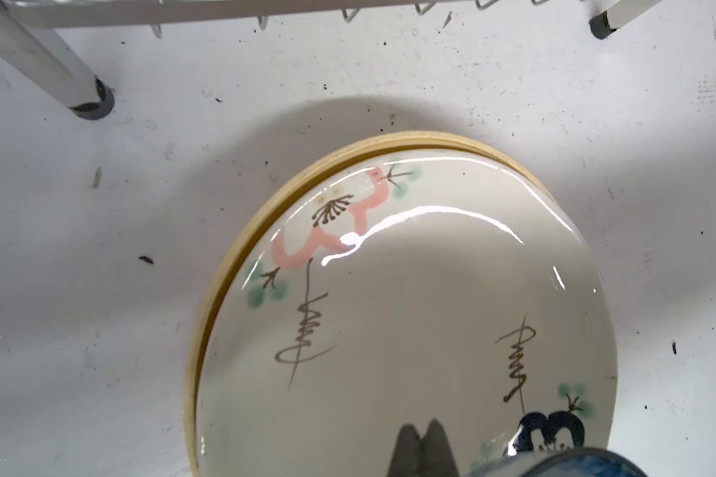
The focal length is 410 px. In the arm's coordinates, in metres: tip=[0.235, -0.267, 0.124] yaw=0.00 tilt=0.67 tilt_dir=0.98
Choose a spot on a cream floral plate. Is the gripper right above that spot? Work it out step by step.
Cream floral plate: at (406, 308)
Spot straight below the gripper: (327, 349)
Offset right in the picture ≈ 0.038 m
Offset up in the picture ≈ 0.014 m
Picture right, in the arm's axes = (cos(yaw), sin(yaw)) = (cos(0.00), sin(0.00)) = (1.000, 0.000)
Picture up, in the arm's axes = (-sin(yaw), cos(yaw)) = (0.000, 1.000)
Move = offset right · picture right + offset up · picture up = 0.038 · (1.000, 0.000) + 0.014 · (0.000, 1.000) = (0.038, 0.014) m
New position = tip + move = (0.235, -0.267) + (0.038, 0.014) = (0.273, -0.253) m
Length of the move = √(0.038² + 0.014²) = 0.040 m
Lined up (within 0.02 m)? 0.040 ≥ 0.02, so no
